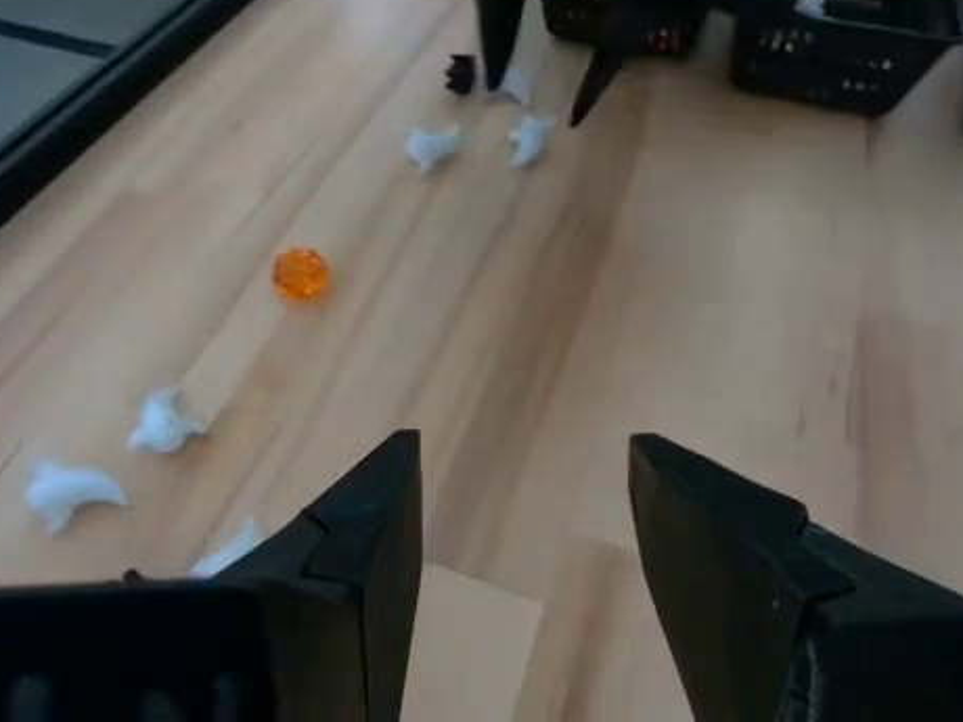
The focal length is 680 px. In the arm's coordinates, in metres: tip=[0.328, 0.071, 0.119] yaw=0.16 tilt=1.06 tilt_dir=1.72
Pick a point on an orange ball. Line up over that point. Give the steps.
Orange ball: pixel (300, 264)
Where the gripper would land: (524, 681)
Offset right in the image ≈ -0.092 m
Offset up in the image ≈ 0.161 m
Image right, in the arm's axes = (cos(yaw), sin(yaw)) = (cos(0.16), sin(0.16)) = (0.987, 0.159)
Image up, in the arm's axes = (-sin(yaw), cos(yaw)) = (-0.159, 0.987)
Move = offset right × image right + offset up × image up = -0.092 × (0.987, 0.159) + 0.161 × (-0.159, 0.987) = (-0.116, 0.144) m
Target = tip + move = (0.328, 0.071) + (-0.116, 0.144) = (0.212, 0.215) m
Distance to move = √((-0.116)² + 0.144²) = 0.185 m
Lined up to begin with (within 0.02 m)? 0.185 ≥ 0.02, so no
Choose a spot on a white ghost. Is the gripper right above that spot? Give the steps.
White ghost: pixel (65, 488)
Where the gripper would land: (524, 681)
Offset right in the image ≈ -0.157 m
Offset up in the image ≈ 0.059 m
Image right, in the arm's axes = (cos(yaw), sin(yaw)) = (cos(0.16), sin(0.16)) = (0.987, 0.159)
Image up, in the arm's axes = (-sin(yaw), cos(yaw)) = (-0.159, 0.987)
Move = offset right × image right + offset up × image up = -0.157 × (0.987, 0.159) + 0.059 × (-0.159, 0.987) = (-0.164, 0.033) m
Target = tip + move = (0.328, 0.071) + (-0.164, 0.033) = (0.164, 0.104) m
Distance to move = √((-0.164)² + 0.033²) = 0.167 m
Lined up (within 0.02 m)? 0.167 ≥ 0.02, so no
